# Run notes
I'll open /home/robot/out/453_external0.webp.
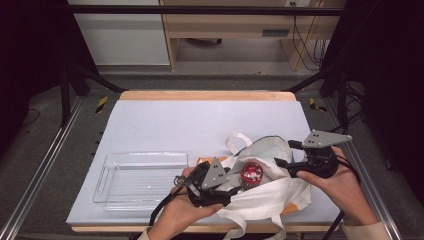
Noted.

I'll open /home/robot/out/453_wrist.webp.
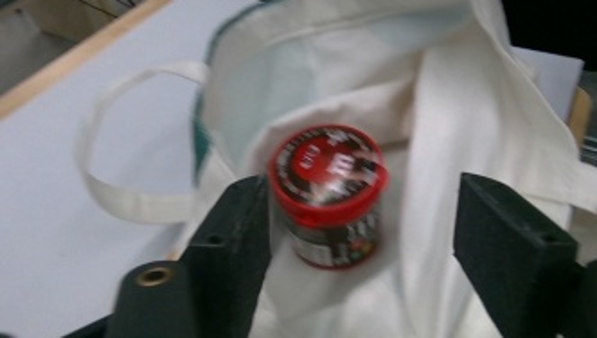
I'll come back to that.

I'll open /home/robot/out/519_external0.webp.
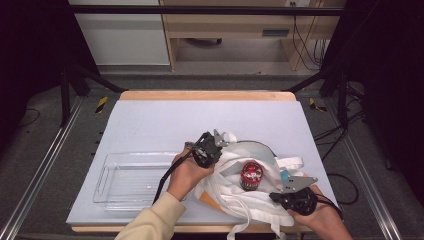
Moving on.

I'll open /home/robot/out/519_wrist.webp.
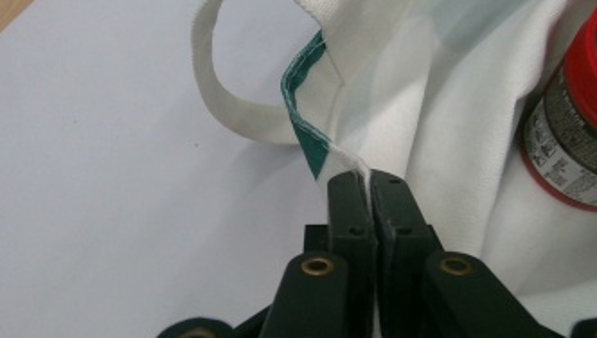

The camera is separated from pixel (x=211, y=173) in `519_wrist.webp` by 21.8 centimetres.
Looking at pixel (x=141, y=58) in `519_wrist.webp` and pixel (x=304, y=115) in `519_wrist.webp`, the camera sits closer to pixel (x=304, y=115) in `519_wrist.webp`.
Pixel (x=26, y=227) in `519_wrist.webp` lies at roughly 23.3 centimetres from the camera.
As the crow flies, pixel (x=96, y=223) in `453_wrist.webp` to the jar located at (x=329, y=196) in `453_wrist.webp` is 20.8 centimetres.
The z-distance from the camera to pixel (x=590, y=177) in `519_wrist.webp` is 14.0 centimetres.
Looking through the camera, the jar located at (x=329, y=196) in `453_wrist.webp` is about 20.5 centimetres away.
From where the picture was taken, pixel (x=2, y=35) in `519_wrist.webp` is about 30.4 centimetres away.
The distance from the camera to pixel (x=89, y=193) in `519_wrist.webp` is 23.2 centimetres.
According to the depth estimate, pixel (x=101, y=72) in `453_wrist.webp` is 45.3 centimetres from the camera.
